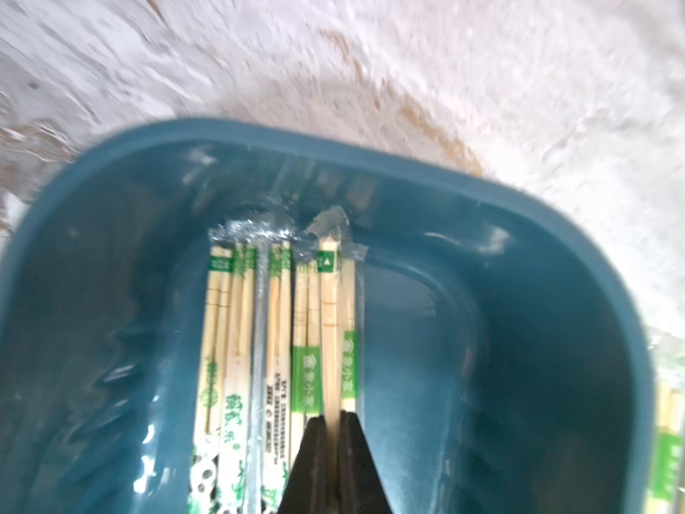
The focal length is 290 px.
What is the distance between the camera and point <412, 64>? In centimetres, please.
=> The camera is 14.0 centimetres from point <412, 64>.
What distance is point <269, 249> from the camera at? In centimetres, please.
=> 12.4 centimetres.
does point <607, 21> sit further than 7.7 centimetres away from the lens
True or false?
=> True
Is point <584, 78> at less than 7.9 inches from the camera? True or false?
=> True
